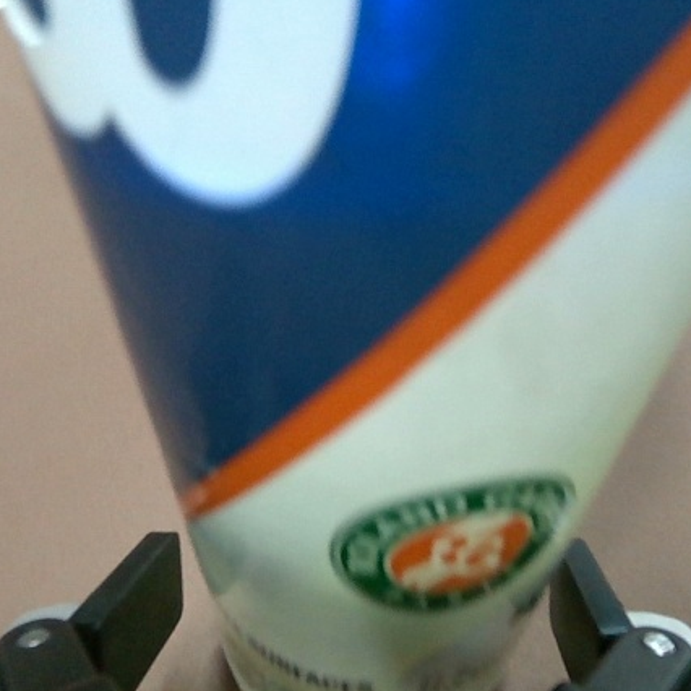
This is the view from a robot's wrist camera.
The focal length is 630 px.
Work out how far the can near (x=419, y=349) is from the camera's viewpoint. I need it in cm. Leave out the unit.
7.7
In the wrist view, how should the gripper be shifted to sit in line with the can near (x=419, y=349), in cm?
right 1.2 / up 6.8
